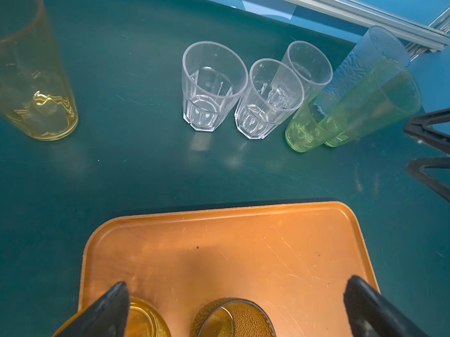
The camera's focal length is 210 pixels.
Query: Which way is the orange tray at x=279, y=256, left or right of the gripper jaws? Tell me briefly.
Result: Right, I think.
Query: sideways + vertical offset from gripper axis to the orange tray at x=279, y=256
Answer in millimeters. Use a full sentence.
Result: It's 62 millimeters to the right and 146 millimeters down in the gripper's frame.
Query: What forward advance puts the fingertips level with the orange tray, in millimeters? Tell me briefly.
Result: Around 146 millimeters to go.
